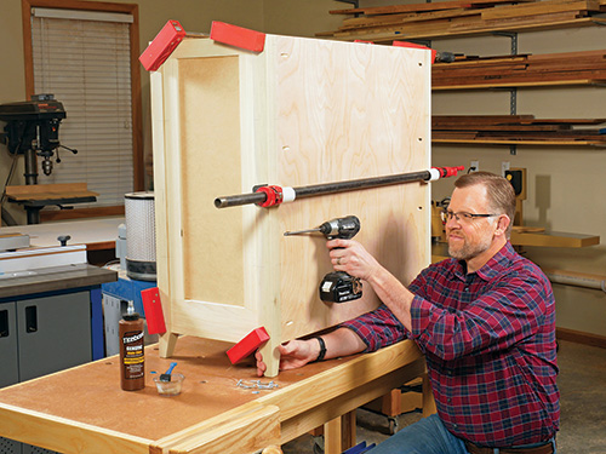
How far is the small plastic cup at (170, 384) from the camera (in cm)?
169.9
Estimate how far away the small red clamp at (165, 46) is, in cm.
175.9
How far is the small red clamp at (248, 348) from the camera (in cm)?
176.3
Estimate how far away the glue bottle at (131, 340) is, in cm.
172.7
